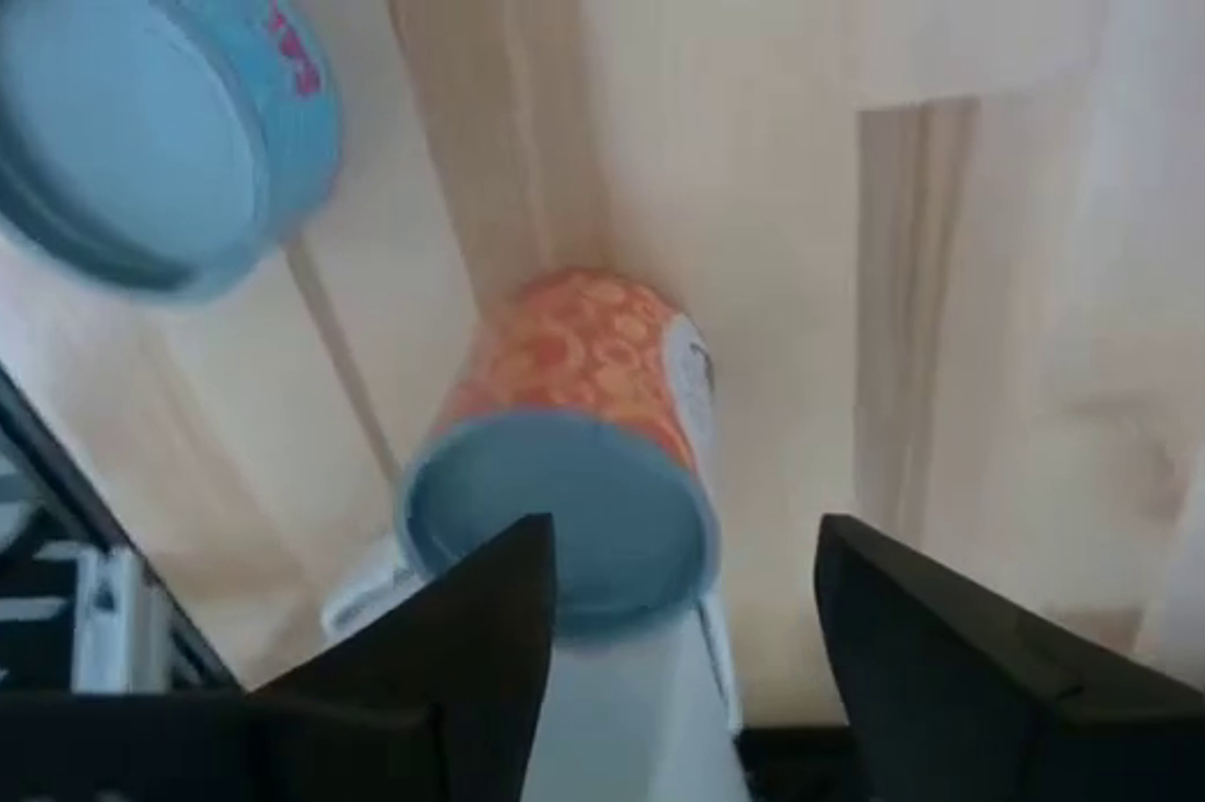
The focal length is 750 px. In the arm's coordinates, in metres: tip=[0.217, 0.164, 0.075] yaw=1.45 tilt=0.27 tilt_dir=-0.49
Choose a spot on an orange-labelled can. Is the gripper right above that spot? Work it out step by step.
Orange-labelled can: pixel (574, 463)
Going straight down, the gripper lands at: (702, 294)
Gap right in the picture: about -0.023 m
Gap up in the picture: about -0.010 m
Picture right, in the arm's axes = (cos(yaw), sin(yaw)) = (cos(1.45), sin(1.45)) = (0.121, 0.993)
Picture up, in the arm's axes = (-sin(yaw), cos(yaw)) = (-0.993, 0.121)
Move = gap right * picture right + gap up * picture up = -0.023 * (0.121, 0.993) + (-0.010) * (-0.993, 0.121) = (0.007, -0.024) m
Goal = tip + move = (0.217, 0.164) + (0.007, -0.024) = (0.224, 0.140) m
Length of the move = sqrt(0.007^2 + (-0.024)^2) = 0.025 m
Lined up (within 0.02 m)? 0.025 >= 0.02, so no
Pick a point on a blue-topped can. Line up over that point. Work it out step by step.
Blue-topped can: pixel (114, 128)
Going straight down, the gripper lands at: (702, 294)
Gap right in the picture: about -0.116 m
Gap up in the picture: about 0.041 m
Picture right, in the arm's axes = (cos(yaw), sin(yaw)) = (cos(1.45), sin(1.45)) = (0.121, 0.993)
Picture up, in the arm's axes = (-sin(yaw), cos(yaw)) = (-0.993, 0.121)
Move = gap right * picture right + gap up * picture up = -0.116 * (0.121, 0.993) + 0.041 * (-0.993, 0.121) = (-0.055, -0.110) m
Goal = tip + move = (0.217, 0.164) + (-0.055, -0.110) = (0.162, 0.054) m
Length of the move = sqrt((-0.055)^2 + (-0.110)^2) = 0.123 m
Lined up before the move (within 0.02 m)? 0.123 >= 0.02, so no
